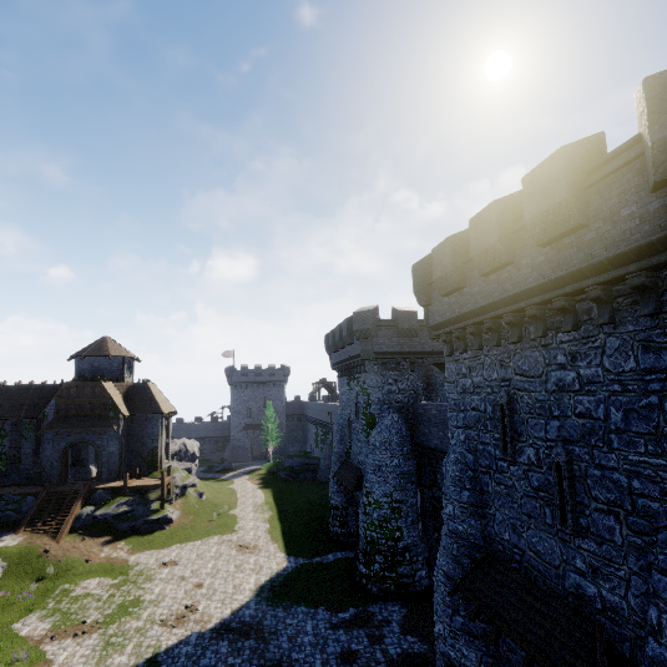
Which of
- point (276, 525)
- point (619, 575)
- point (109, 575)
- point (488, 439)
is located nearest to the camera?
point (619, 575)

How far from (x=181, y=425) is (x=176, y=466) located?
32402 millimetres

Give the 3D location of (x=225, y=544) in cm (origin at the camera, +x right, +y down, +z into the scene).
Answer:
(-837, 1636, 3023)

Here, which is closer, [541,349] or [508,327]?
[541,349]

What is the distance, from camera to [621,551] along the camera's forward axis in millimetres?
8321

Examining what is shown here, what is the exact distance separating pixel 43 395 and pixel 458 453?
41.2 meters

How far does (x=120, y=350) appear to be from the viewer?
41.8 meters

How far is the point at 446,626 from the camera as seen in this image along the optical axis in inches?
531

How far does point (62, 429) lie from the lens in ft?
115

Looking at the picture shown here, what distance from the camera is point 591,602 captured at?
9.01m

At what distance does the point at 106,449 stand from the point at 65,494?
458 cm

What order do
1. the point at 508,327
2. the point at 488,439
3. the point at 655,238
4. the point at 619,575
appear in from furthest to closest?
the point at 488,439
the point at 508,327
the point at 619,575
the point at 655,238

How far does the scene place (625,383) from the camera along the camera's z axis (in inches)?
329

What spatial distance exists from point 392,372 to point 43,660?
883 inches

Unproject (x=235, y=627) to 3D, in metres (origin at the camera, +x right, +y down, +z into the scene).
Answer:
(-4.91, 14.73, 19.36)

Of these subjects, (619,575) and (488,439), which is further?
(488,439)

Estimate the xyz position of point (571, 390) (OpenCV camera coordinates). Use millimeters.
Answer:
(5845, 1435, 9730)

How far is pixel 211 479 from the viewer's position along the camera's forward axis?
55116 millimetres

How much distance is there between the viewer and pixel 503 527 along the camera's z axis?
40.2 feet

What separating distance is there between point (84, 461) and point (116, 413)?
1127 centimetres

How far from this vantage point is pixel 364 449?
88.9 feet

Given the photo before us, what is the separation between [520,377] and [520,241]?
12.6 ft

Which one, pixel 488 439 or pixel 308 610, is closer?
pixel 488 439
